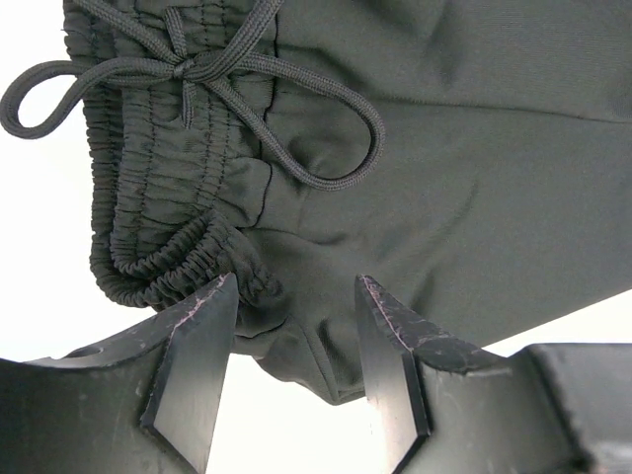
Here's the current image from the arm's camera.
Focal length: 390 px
1. Guess how far the surface at 520,171 is from the lens. Use mm.
215
2. Quick one: depth of the surface at 462,27 (mm)?
167
3. Which one's nearer, the surface at 296,237 or the surface at 105,353?
surface at 105,353
4. For my depth test, please say which of the surface at 17,22 and the surface at 355,277 is the farther object.
surface at 355,277
5. distance from camera to the surface at 375,253 (mm)?
192
